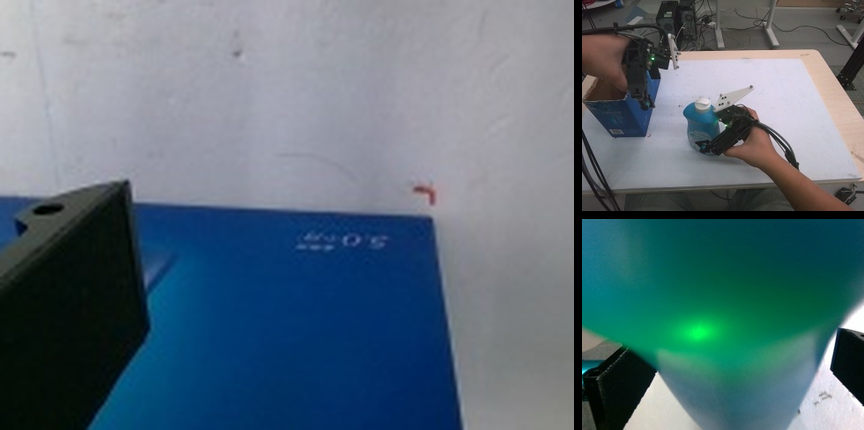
- the box seen at [271, 360] depth from viewpoint (inches): 7
- distance between the spot at [13, 213] and the box seen at [271, 360] (inches): 6
- viewer distance to the spot at [127, 130] (inches): 11
- the spot at [412, 191] depth (inches): 11
- the spot at [458, 216] depth (from camera) (inches): 11
- the spot at [449, 268] camera depth (inches): 11
